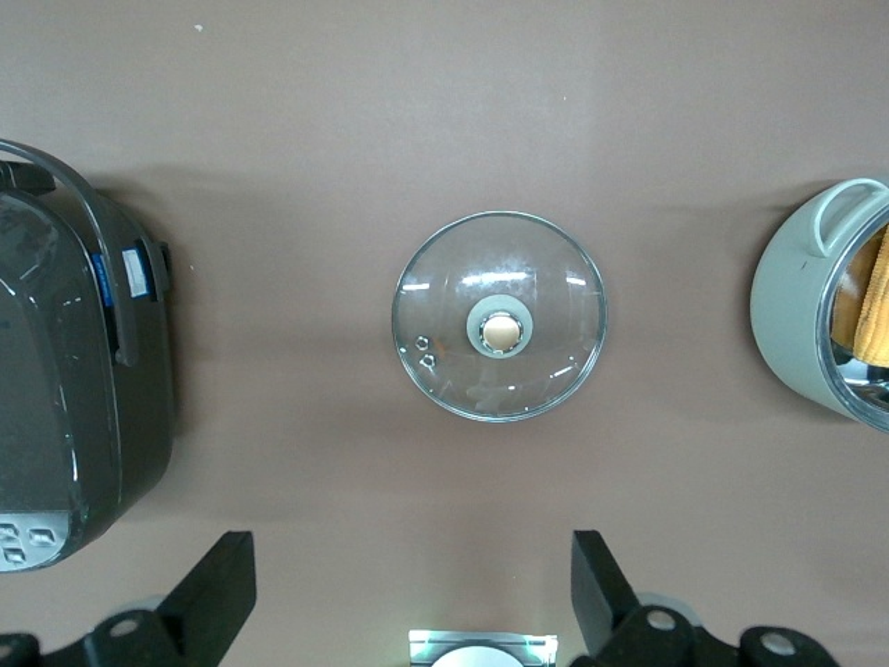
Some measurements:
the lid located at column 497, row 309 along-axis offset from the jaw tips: 0.397m.
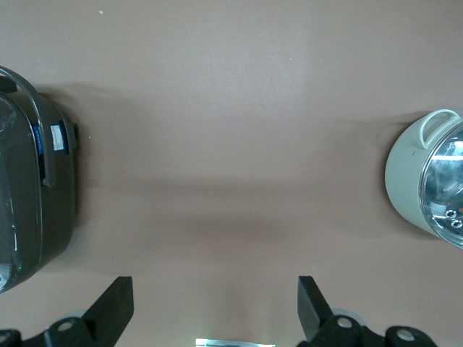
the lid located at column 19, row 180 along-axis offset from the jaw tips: 0.257m.
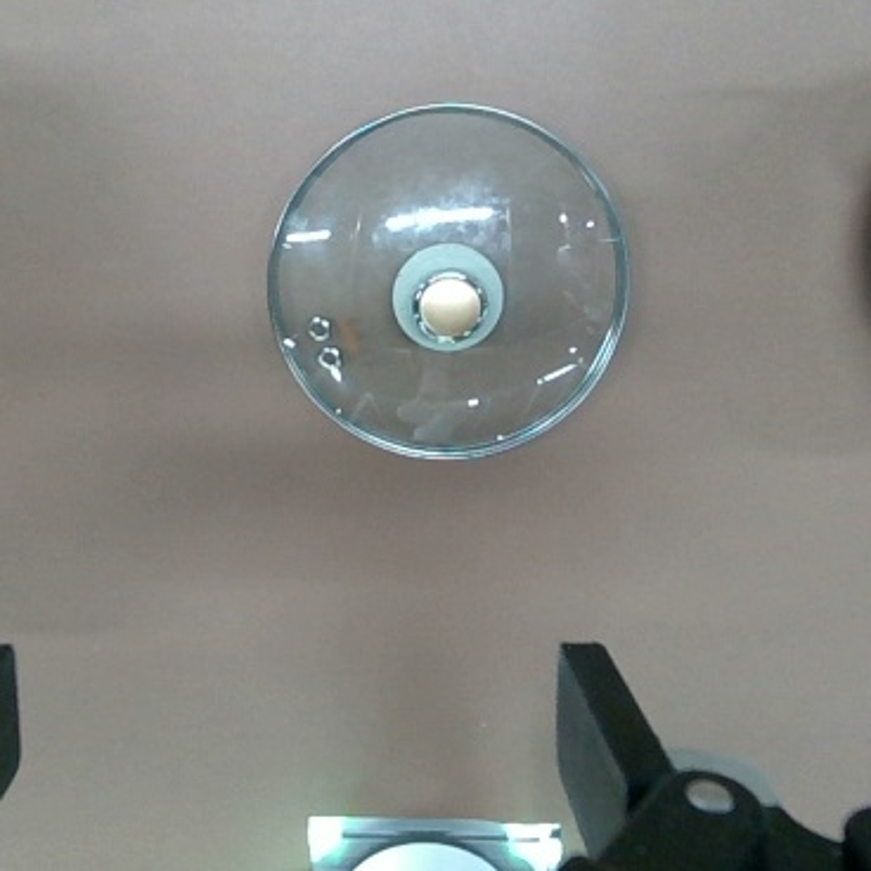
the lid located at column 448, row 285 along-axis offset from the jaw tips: 0.390m.
